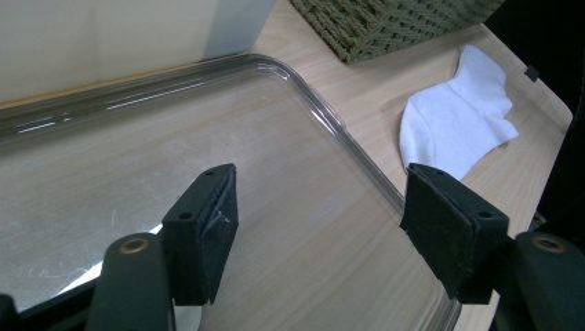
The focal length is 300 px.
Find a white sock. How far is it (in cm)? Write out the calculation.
Position in the image: (455, 127)
Endpoints: (426, 88), (486, 152)
Size in pixels = √((486 - 426)² + (152 - 88)²) = 88 px
Actual size ≈ 8.2 cm
Distance from the camera = focal length · actual size / size in pixels = 300 · 8.2 / 88 = 28.0 cm
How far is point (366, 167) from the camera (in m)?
0.20
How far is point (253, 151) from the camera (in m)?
0.17
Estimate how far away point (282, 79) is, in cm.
20.8
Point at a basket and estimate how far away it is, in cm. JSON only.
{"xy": [366, 28], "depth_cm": 22.7}
